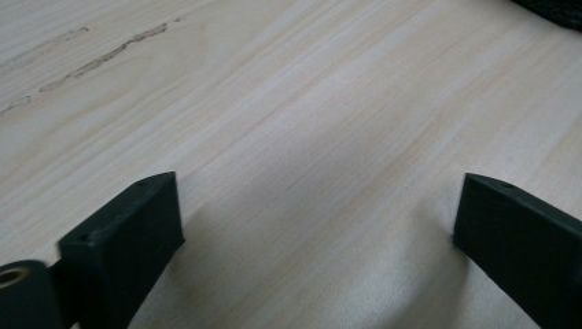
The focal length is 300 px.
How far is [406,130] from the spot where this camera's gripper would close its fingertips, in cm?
4.2

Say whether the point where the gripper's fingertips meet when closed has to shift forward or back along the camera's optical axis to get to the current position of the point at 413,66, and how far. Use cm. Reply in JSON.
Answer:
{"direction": "forward", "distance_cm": 1.9}

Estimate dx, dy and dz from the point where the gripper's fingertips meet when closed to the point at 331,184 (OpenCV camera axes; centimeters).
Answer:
(0.5, 0.0, -0.6)

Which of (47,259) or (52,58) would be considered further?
(52,58)

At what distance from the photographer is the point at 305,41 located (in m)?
0.139

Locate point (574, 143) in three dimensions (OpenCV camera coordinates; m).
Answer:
(0.110, -0.008, 0.115)

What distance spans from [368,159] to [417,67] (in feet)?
0.175

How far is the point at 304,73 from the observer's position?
5.13 inches

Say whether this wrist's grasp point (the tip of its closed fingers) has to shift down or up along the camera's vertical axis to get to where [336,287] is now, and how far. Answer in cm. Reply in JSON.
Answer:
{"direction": "down", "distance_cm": 3.1}

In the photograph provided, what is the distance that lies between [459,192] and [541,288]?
48 mm

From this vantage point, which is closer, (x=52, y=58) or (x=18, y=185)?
(x=18, y=185)

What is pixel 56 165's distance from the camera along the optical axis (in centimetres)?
11.1

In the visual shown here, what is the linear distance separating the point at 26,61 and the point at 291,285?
152mm

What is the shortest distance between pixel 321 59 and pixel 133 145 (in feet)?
0.285

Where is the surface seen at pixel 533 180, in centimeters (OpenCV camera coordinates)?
(8.9, 0.6, 10.8)

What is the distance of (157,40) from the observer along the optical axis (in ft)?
0.457

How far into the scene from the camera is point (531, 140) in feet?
0.379

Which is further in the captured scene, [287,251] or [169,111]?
[169,111]

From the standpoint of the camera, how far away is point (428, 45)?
0.138m

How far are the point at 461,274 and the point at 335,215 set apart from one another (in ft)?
0.143

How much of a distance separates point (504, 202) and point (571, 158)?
7.0 cm

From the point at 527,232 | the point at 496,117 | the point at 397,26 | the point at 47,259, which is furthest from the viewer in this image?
the point at 397,26

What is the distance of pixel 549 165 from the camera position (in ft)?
0.363

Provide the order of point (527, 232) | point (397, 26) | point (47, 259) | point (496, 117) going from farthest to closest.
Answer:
point (397, 26), point (496, 117), point (47, 259), point (527, 232)

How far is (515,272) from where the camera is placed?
68 millimetres

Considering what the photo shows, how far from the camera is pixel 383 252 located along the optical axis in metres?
0.097

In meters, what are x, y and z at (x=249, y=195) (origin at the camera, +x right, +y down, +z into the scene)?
(-0.015, 0.011, 0.106)
